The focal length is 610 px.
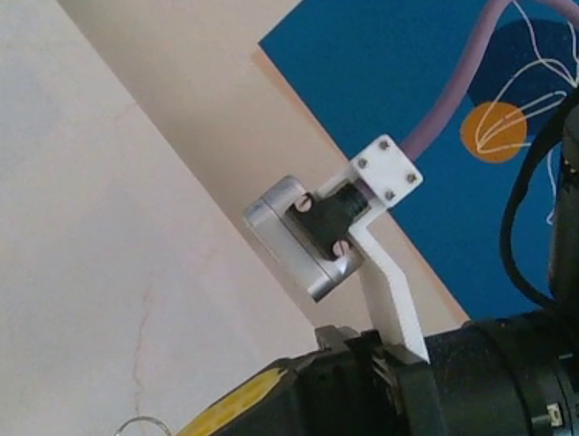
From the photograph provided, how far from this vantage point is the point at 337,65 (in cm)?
65.8

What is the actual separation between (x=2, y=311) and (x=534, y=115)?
0.514 meters

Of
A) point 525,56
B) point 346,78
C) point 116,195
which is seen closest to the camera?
point 116,195

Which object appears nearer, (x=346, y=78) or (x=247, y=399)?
(x=247, y=399)

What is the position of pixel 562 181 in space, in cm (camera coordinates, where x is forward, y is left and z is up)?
(19.0, -8.1, 1.1)

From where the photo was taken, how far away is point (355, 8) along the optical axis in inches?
25.20

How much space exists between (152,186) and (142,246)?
0.089m

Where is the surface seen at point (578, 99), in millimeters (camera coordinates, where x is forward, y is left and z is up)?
(219, -98, 40)

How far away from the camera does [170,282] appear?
1.659 ft

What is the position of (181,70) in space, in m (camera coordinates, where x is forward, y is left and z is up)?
(0.704, 0.125, 0.169)

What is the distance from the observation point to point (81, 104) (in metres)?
0.566

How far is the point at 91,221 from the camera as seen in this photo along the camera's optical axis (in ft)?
1.552

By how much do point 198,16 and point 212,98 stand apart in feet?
0.294

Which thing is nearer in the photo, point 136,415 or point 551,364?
point 551,364

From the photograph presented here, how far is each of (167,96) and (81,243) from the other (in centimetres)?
31.3

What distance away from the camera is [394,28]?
63.5 cm

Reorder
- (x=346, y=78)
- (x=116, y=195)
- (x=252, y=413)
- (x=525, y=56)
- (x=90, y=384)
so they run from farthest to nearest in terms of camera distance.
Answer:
(x=346, y=78) > (x=525, y=56) > (x=116, y=195) > (x=90, y=384) > (x=252, y=413)

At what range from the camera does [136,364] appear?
41.5 centimetres

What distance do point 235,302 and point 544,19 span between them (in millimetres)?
390

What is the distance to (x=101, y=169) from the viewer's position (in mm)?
526

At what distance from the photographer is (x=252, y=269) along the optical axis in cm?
63.1

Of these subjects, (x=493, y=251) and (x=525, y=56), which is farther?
(x=493, y=251)

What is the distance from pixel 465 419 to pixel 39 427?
0.242 meters
